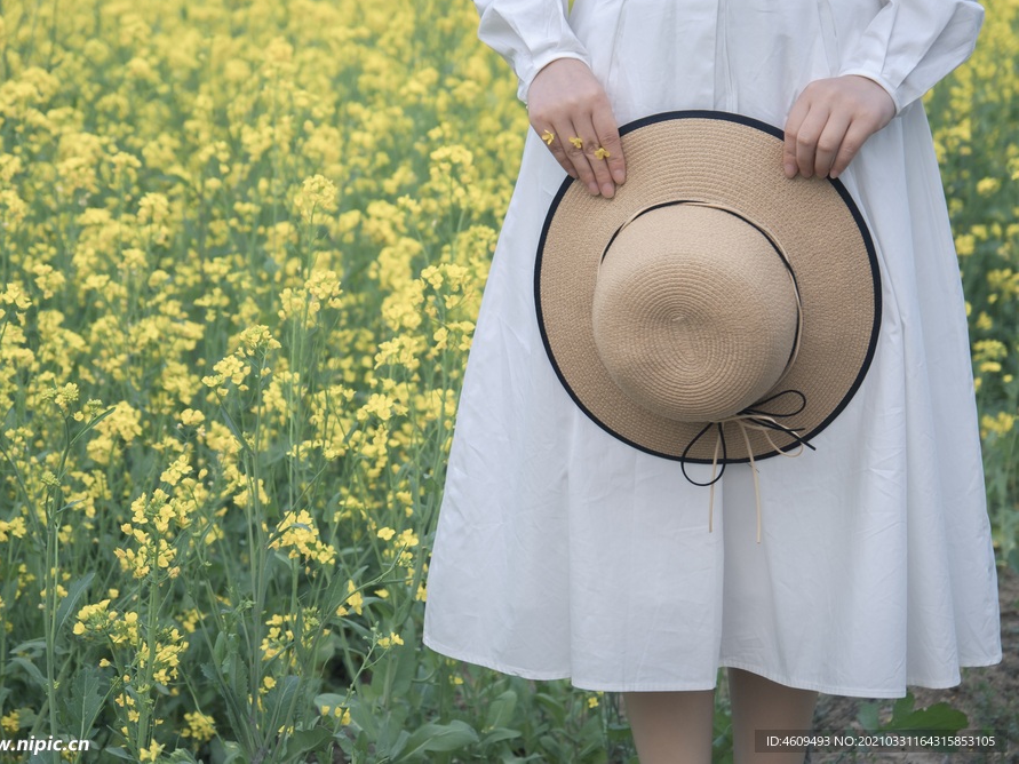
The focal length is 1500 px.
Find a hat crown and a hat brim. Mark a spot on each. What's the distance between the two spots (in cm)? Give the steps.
Hat crown: at (694, 313), depth ~ 150.2 cm
Hat brim: at (753, 195), depth ~ 154.3 cm
Difference across the image ~ 14.0 cm
Depth difference = 154.3 - 150.2 = 4.1 cm
Straight-line distance = sqrt(difference across the image**2 + depth difference**2) = sqrt(14.0**2 + 4.1**2) = 14.6 cm
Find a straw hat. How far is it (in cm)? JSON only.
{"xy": [708, 293], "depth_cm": 148.5}
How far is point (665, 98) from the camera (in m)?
1.60
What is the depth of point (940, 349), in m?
1.61
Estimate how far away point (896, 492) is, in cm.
155.0
